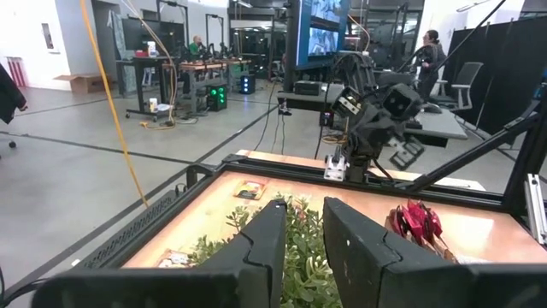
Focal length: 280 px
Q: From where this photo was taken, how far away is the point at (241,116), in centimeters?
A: 485.1
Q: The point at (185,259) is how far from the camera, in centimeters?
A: 45.9
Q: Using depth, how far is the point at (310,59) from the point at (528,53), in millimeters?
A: 3505
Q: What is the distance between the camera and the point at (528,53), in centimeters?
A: 324.1
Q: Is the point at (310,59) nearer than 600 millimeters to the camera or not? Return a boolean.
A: False
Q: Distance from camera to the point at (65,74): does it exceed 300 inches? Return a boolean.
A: False
